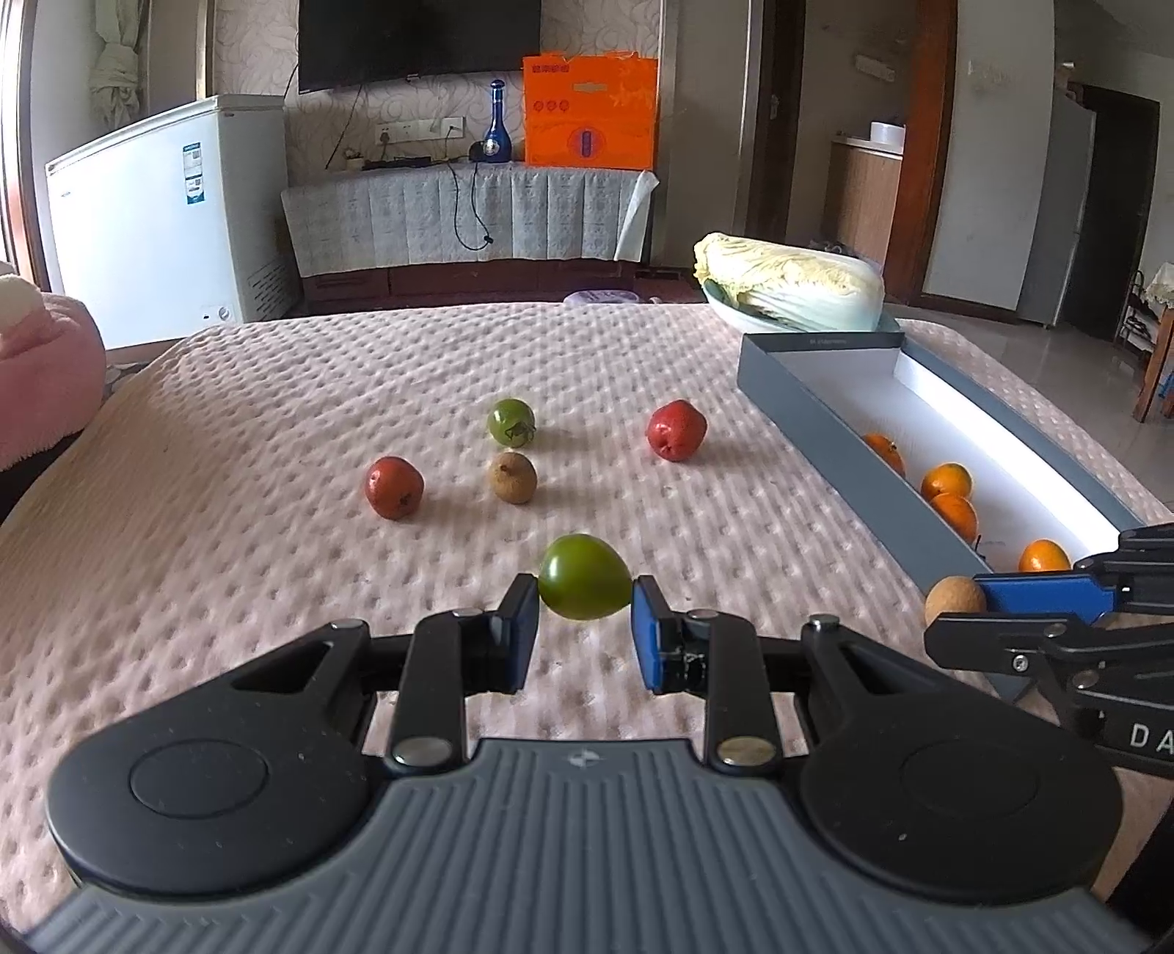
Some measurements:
[INFO] the red fruit near [674, 432] to the orange box near [588, 107] straight line: 155.9 centimeters
[INFO] distance camera to the red fruit near [674, 432]: 31.0 centimeters
[INFO] nearer item, the green fruit near [585, 581] vs the orange box near [588, 107]: The green fruit
[INFO] the red fruit near [674, 432] est. width: 3.3 centimeters
